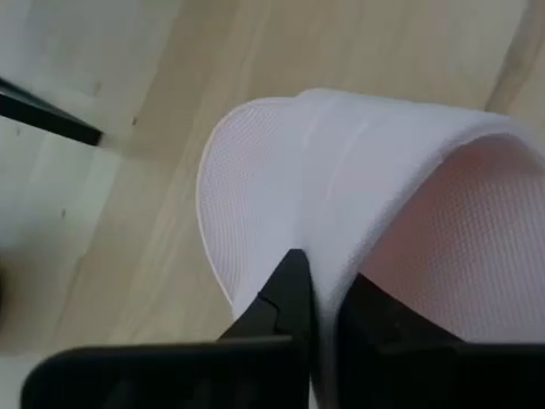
The pink strap at (397,170) lies at roughly 7.6 cm from the camera.
Looking at the spot at pixel (35,183) and the spot at pixel (217,86), the camera sits closer to the spot at pixel (217,86).
The distance between the camera and the spot at pixel (378,51) comes out to 15.9 cm.
Seen from the camera, the spot at pixel (438,276) lies at a depth of 13.0 cm.
The spot at pixel (310,275) and the spot at pixel (210,102) differ in depth, and the closer of them is the spot at pixel (310,275).
Going straight from the pink strap at (397,170) to the spot at pixel (378,51) covers 10.5 cm.
The spot at pixel (76,172) lies at roughly 24.8 cm from the camera.
